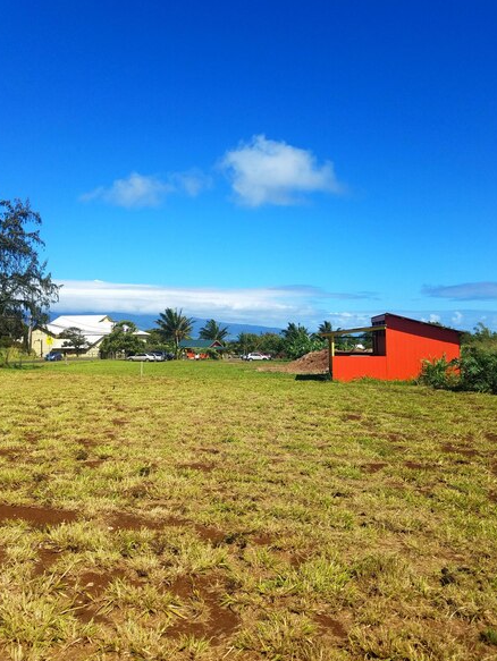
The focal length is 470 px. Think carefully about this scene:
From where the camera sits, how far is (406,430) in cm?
931

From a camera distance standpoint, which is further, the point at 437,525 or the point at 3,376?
the point at 3,376

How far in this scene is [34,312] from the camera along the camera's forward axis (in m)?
34.2

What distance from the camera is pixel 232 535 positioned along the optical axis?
13.2 ft

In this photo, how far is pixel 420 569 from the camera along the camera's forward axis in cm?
345

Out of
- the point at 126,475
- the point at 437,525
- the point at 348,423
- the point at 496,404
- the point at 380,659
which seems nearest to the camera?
the point at 380,659

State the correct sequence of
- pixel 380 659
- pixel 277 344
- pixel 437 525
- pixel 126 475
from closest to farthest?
pixel 380 659, pixel 437 525, pixel 126 475, pixel 277 344

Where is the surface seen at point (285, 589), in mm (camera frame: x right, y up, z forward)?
(245, -1717, 3149)

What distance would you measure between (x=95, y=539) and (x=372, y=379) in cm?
1829

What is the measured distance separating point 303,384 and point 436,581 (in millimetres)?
16713

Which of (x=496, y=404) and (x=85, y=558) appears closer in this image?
(x=85, y=558)

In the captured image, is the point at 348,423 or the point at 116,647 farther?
the point at 348,423

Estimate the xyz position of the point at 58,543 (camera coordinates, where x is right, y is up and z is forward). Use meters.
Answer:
(-1.52, -1.71, 3.82)

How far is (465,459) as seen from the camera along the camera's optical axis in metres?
6.84

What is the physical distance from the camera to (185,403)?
1342cm

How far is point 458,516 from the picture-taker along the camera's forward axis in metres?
4.50

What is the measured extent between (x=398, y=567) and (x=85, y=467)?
4221 millimetres

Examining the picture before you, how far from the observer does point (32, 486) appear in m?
5.33

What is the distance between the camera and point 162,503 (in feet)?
16.0

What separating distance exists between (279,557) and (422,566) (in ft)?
3.48

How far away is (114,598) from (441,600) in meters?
2.10

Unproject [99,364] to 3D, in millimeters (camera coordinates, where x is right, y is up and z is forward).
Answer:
(-13075, -3004, 41537)

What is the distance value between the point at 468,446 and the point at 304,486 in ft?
12.8
